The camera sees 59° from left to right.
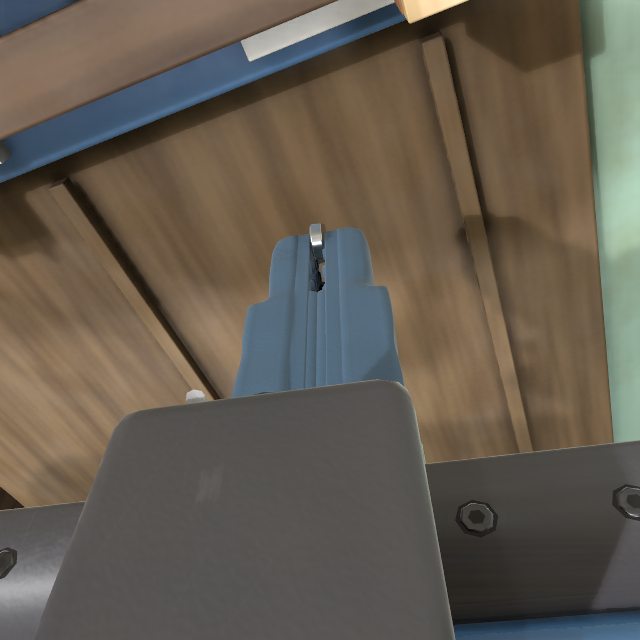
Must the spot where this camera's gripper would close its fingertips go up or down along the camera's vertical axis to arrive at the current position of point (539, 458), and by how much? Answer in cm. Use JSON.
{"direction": "down", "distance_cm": 3.0}

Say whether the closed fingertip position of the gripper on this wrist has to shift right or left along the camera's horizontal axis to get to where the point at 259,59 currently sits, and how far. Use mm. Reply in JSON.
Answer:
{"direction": "left", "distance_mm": 23}

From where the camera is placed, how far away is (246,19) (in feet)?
0.545

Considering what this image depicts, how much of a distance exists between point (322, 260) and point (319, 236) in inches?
0.55

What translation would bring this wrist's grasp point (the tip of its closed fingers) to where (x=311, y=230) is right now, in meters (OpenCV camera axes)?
(-0.004, -0.010, -0.014)

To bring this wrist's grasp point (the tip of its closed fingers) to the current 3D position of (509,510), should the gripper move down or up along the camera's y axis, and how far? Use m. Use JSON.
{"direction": "down", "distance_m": 0.035}

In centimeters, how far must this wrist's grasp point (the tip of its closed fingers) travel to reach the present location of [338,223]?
10.0

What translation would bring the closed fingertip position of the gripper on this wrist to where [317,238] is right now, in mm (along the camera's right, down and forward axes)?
(-3, -8, -15)

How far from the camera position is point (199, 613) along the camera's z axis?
0.041 m

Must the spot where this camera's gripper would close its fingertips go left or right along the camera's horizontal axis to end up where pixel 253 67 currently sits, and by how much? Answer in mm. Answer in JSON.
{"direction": "left", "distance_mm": 25}

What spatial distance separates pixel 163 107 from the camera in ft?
0.667

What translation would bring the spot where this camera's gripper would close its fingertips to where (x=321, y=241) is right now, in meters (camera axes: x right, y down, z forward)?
(-0.002, -0.007, -0.015)

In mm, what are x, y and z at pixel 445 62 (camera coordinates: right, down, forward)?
(45, -93, 204)

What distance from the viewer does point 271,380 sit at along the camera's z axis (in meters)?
0.105

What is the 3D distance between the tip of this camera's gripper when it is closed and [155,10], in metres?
0.093

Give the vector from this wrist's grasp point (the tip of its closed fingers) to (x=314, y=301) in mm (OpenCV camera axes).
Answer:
(-3, 9, -33)

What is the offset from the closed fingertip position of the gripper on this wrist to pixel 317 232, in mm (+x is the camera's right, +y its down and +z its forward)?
(-3, -10, -15)

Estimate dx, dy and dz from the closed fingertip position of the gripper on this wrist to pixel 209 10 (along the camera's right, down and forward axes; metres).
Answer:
(-0.034, -0.078, 0.007)
